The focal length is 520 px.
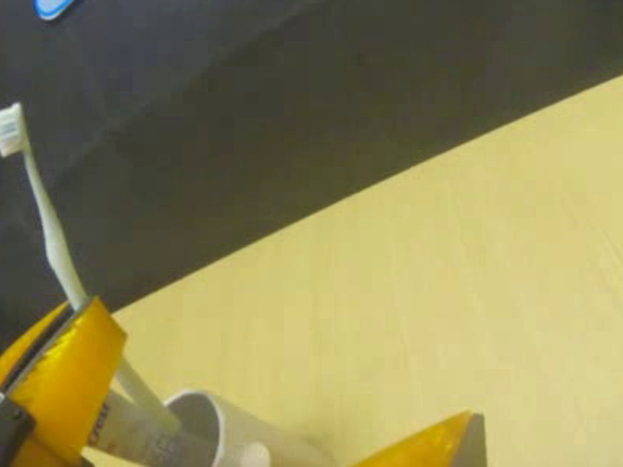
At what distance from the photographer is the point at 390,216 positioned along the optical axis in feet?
1.553

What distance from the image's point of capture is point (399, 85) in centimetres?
50.5

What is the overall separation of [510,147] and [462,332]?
9.00 inches

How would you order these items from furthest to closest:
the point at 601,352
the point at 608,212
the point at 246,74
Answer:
the point at 246,74, the point at 608,212, the point at 601,352

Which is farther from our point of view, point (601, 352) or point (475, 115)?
point (475, 115)

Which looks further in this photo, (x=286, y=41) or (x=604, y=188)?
(x=286, y=41)

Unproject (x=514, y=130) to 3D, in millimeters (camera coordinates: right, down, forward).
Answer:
(200, -119, 468)

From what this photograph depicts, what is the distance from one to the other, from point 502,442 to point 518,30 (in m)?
0.438

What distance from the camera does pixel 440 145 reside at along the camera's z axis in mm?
548

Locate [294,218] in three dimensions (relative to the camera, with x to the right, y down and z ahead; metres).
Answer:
(-0.022, -0.020, 0.629)

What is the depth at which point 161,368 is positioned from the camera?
0.508 meters

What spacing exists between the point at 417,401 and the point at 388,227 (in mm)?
200

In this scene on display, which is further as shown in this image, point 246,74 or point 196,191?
point 196,191

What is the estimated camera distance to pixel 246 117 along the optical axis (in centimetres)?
54.8

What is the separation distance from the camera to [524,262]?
13.34 inches

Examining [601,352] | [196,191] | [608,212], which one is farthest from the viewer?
[196,191]

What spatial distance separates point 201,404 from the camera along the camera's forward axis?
0.287 metres

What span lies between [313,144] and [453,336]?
1.021 ft

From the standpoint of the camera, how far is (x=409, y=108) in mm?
522

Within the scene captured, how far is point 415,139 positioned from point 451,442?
0.464 m

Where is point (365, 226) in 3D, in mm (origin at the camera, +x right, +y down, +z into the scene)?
(52, -8, 486)

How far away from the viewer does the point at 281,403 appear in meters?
0.380

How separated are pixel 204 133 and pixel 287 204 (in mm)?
139
